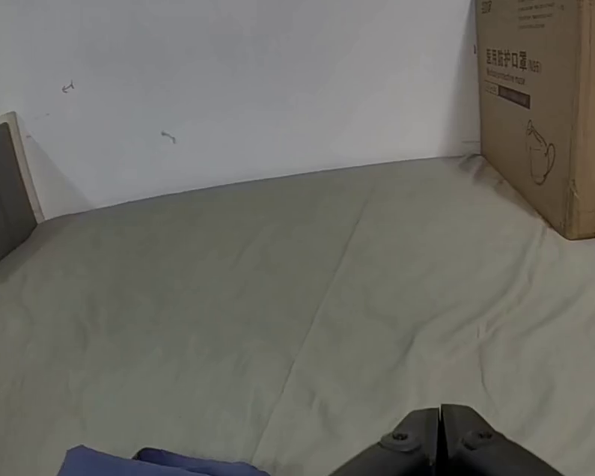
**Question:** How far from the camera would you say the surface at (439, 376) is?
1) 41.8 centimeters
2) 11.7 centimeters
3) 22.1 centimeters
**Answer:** 1

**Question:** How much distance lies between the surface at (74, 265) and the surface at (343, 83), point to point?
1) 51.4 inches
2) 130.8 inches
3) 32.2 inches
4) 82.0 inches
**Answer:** 3

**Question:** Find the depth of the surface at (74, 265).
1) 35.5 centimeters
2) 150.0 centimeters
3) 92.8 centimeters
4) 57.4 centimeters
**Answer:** 3

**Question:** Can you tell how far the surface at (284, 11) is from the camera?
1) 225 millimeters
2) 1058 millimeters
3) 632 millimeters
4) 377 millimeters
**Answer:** 2

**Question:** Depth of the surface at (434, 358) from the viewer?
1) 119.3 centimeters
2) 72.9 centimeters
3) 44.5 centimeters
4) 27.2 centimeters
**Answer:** 3

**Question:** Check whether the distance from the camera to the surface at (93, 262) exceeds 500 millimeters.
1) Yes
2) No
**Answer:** 1

